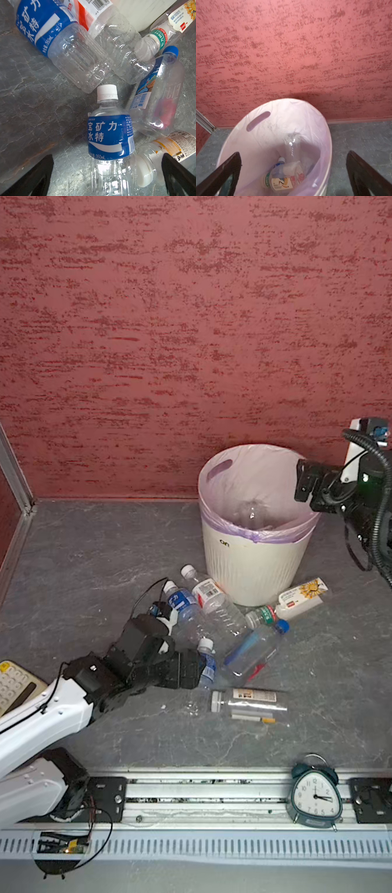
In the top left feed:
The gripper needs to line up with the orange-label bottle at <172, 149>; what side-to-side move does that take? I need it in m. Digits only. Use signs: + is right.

+0.106

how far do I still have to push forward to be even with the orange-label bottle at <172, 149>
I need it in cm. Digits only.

6.0

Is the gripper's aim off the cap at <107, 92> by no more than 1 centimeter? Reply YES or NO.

NO

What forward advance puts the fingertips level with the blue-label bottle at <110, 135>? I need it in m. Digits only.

0.034

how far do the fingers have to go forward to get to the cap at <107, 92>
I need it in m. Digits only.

0.079

